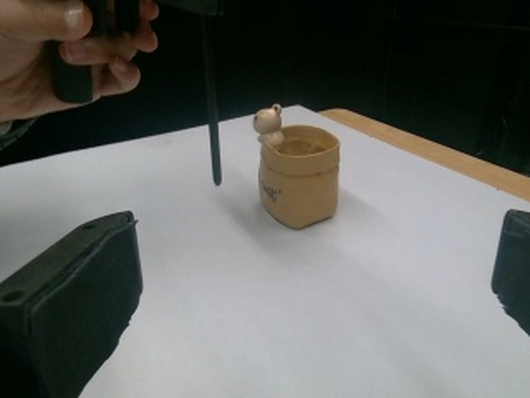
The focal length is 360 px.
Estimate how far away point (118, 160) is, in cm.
49.0
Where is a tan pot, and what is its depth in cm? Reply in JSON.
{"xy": [298, 166], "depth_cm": 30.8}
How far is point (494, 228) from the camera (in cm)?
33.9
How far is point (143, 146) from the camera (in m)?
0.531
